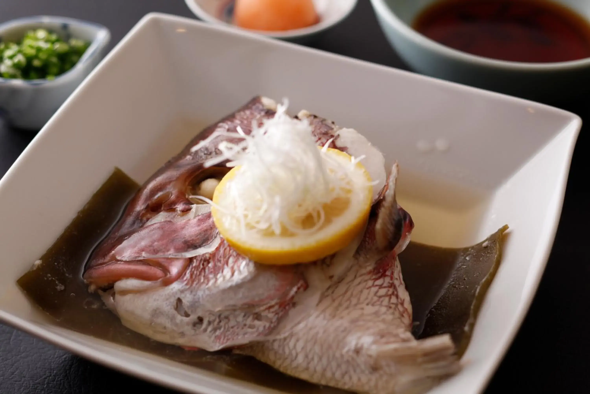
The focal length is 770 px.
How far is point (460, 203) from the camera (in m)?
0.374
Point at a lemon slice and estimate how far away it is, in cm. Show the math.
Pixel: (310, 233)
Opposite edges: (222, 235), (370, 206)
Size in the image = sqrt((370 - 222)^2 + (235 - 206)^2) = 151 px
Actual size ≈ 5.6 cm
Distance = focal length * actual size / size in the image = 770 * 5.6 / 151 = 28.6 cm
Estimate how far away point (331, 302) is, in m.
0.290
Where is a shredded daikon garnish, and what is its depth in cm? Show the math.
Pixel: (279, 176)
Opposite edges: (191, 149), (366, 185)
Size in the image = sqrt((366 - 191)^2 + (185 - 149)^2) = 179 px
Actual size ≈ 6.6 cm
Distance = focal length * actual size / size in the image = 770 * 6.6 / 179 = 28.4 cm
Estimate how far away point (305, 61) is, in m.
0.386
